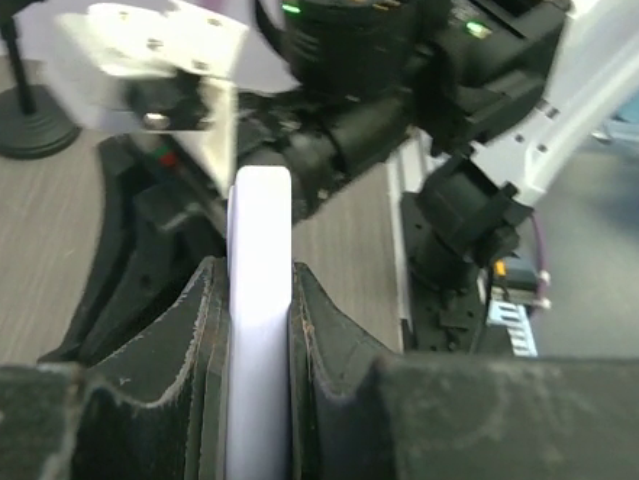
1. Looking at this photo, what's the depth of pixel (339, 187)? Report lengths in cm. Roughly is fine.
27
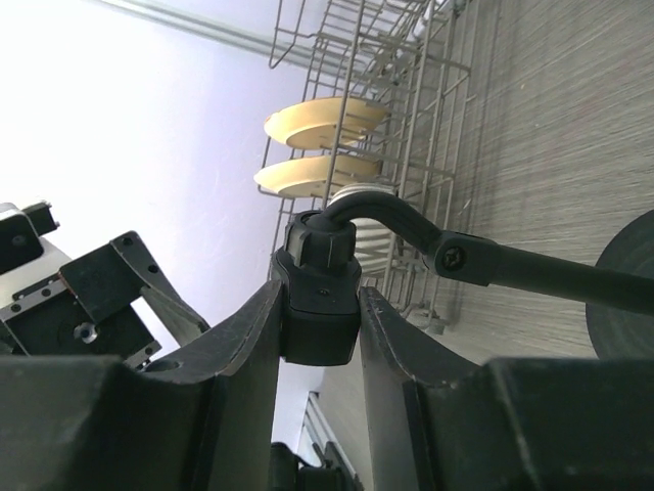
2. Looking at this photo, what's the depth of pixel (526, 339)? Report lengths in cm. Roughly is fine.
31
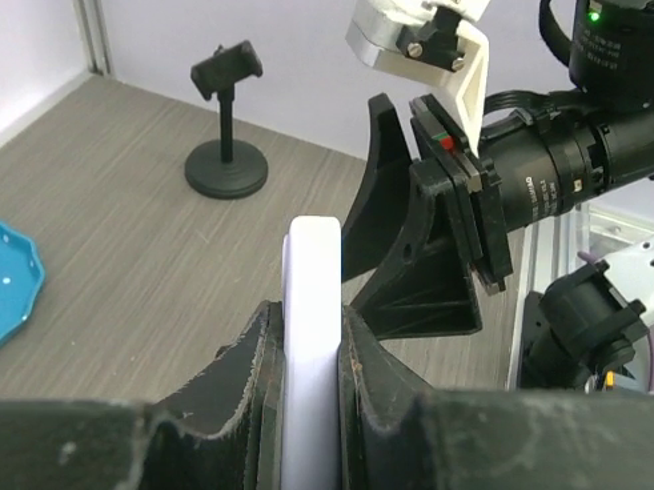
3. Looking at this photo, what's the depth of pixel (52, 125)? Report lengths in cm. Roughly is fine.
74
